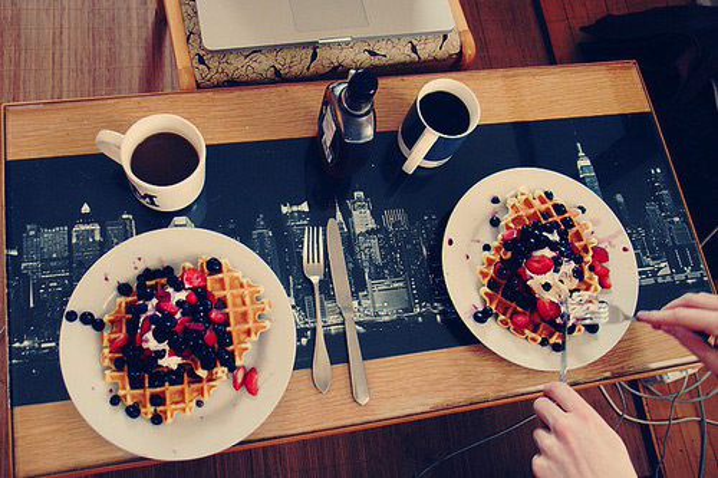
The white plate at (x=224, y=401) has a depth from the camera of 91 cm.
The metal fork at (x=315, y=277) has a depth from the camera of 98 cm.
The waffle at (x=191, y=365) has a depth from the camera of 90 cm.
